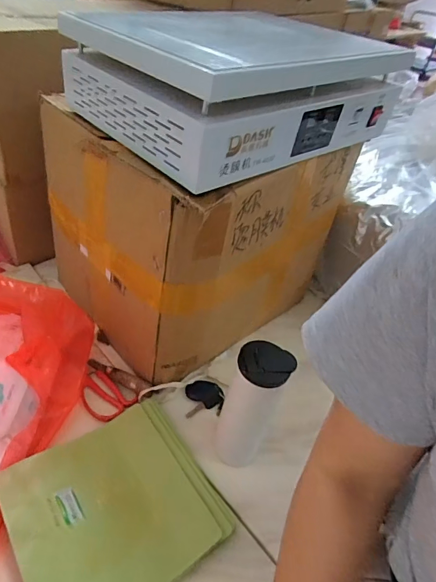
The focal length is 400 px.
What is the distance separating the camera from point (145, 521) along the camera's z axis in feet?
1.847

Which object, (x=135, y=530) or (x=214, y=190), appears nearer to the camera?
(x=214, y=190)

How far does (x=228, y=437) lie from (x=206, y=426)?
3.9 centimetres

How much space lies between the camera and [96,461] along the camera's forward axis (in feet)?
1.946

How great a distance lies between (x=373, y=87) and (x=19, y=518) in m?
0.756

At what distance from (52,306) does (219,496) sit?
0.371 metres

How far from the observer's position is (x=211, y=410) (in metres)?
0.701

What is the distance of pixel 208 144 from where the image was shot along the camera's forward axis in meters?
0.416

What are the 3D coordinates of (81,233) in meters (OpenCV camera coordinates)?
(-0.229, -0.097, 0.645)

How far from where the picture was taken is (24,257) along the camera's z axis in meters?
0.852

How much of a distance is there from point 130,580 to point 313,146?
60.8 centimetres

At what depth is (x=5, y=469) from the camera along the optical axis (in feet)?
1.733

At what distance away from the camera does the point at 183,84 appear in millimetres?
391

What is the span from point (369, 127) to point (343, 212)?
0.209m

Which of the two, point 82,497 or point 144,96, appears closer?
point 144,96

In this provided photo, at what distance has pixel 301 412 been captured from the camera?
0.730m

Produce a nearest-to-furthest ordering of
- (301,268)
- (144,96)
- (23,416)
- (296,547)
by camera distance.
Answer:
1. (296,547)
2. (144,96)
3. (23,416)
4. (301,268)

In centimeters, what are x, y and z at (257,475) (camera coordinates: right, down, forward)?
(5.7, 28.0, 64.3)

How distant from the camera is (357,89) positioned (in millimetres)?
562

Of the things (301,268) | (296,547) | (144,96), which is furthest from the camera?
(301,268)

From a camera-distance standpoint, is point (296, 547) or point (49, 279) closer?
point (296, 547)

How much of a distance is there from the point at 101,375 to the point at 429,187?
0.696 meters

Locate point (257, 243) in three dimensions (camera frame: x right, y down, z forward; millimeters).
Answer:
(55, -72, 594)
